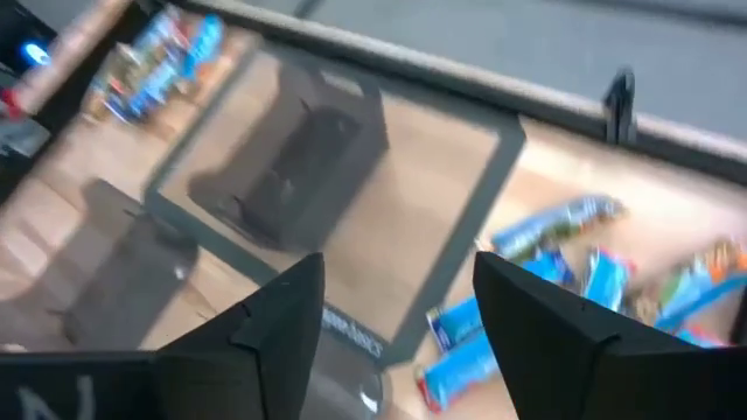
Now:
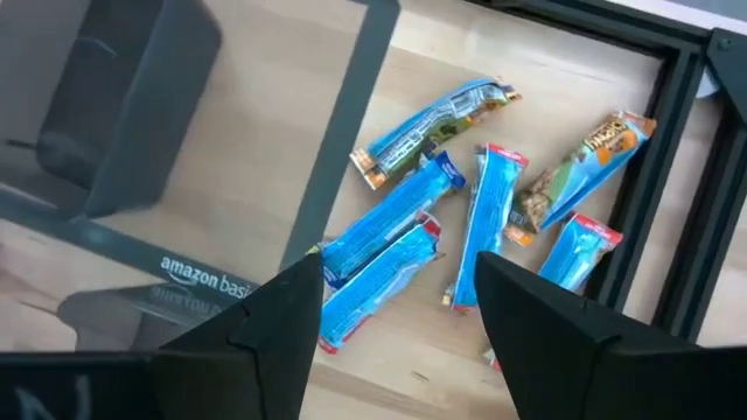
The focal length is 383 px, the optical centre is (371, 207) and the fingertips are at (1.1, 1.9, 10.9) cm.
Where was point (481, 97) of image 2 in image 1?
[594, 210]
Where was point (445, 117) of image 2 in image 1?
[561, 221]
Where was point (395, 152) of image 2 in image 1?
[515, 242]
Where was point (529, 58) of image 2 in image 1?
[638, 185]
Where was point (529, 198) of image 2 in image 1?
[638, 298]
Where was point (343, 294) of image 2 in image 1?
[454, 357]
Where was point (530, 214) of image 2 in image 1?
[639, 313]
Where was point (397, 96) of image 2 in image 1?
[519, 202]
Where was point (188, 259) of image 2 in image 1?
[332, 306]
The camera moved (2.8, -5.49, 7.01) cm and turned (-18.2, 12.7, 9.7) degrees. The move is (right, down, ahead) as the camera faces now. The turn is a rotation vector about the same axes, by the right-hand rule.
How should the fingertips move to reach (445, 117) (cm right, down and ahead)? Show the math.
In image 1: (561, 221)
Lens distortion: small
Corrected for the turn = (561, 221) rotated by (18.2, -12.7, -9.7) degrees = (460, 75)
Disparity in y = 75 − 117 = -42 px
Pixels from centre = 75 − 207 = -132 px
Depth = (focal length × move down − pixels from centre × move ahead) / disparity = (383 × (-5.49) − (-132) × 7.01) / (-42) = (-2102.67 − (-925.32)) / (-42) = -1177.35 / (-42) = 28.0 cm
Right of the camera = (x − centre x) × depth / focal length = (445 − 371) × 28.0 / 383 = 5.4 cm
Down from the camera = (y − centre y) × depth / focal length = (117 − 207) × 28.0 / 383 = -6.6 cm
Offset = (right, down, depth) − fingertips = (5.4, -6.6, 28.0) − (1.1, 1.9, 10.9) = (4.3, -8.5, 17.1) cm
Between the fingers? no
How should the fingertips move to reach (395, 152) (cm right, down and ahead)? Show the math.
In image 1: (515, 242)
Lens distortion: small
Corrected for the turn = (515, 242) rotated by (18.2, -12.7, -9.7) degrees = (420, 103)
Disparity in y = 103 − 152 = -49 px
Pixels from centre = 103 − 207 = -104 px
Depth = (focal length × move down − pixels from centre × move ahead) / disparity = (383 × (-5.49) − (-104) × 7.01) / (-49) = (-2102.67 − (-729.04)) / (-49) = -1373.63 / (-49) = 28.0 cm
Right of the camera = (x − centre x) × depth / focal length = (395 − 371) × 28.0 / 383 = 1.8 cm
Down from the camera = (y − centre y) × depth / focal length = (152 − 207) × 28.0 / 383 = -4.0 cm
Offset = (right, down, depth) − fingertips = (1.8, -4.0, 28.0) − (1.1, 1.9, 10.9) = (0.7, -5.9, 17.1) cm
Between the fingers? no
